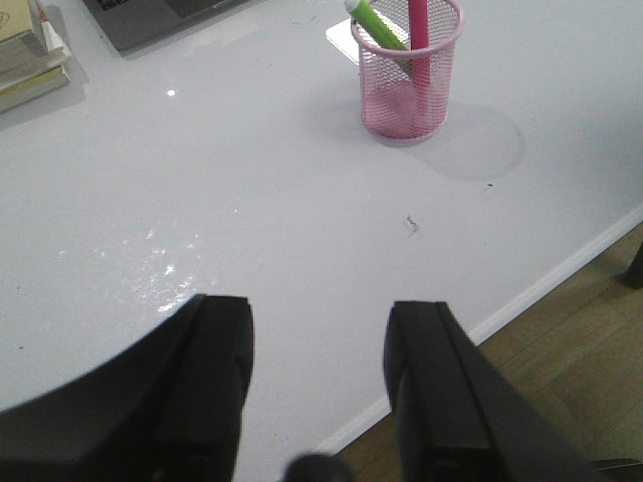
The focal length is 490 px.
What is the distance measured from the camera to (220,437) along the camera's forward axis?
7.4 centimetres

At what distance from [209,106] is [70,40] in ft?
0.779

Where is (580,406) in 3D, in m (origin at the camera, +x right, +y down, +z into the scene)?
(0.536, 0.390, 1.033)

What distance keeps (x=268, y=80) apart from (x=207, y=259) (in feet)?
0.718

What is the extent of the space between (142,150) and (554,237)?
0.376 m

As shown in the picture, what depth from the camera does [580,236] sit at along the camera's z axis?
1.229ft

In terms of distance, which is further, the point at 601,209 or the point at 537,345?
the point at 537,345

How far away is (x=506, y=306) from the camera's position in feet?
1.148

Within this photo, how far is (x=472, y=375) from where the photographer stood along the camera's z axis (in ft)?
0.288

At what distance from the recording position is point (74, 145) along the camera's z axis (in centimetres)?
49.8

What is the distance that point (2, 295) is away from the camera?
1.321ft

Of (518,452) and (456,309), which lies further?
(456,309)

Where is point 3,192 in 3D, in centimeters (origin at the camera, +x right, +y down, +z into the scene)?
(-30.2, -2.5, 47.0)

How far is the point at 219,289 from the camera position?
0.384 metres

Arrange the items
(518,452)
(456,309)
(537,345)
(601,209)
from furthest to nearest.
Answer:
(537,345) → (601,209) → (456,309) → (518,452)

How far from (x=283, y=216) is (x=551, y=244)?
8.30 inches

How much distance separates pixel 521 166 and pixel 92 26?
53.4cm

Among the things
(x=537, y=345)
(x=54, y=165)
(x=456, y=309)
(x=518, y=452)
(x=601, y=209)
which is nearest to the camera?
(x=518, y=452)

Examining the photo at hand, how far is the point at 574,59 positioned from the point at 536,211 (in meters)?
0.193

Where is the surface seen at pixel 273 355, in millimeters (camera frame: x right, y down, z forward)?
(-34, 97, 348)

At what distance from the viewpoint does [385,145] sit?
0.451m

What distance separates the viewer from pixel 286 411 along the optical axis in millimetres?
325
